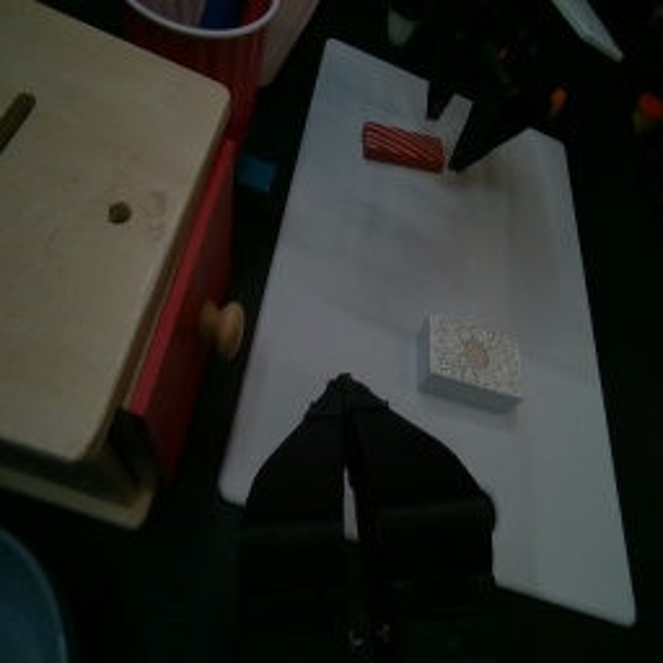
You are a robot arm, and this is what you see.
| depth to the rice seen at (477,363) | 265 millimetres |
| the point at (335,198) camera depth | 321 millimetres |
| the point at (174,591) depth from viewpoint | 205 millimetres |
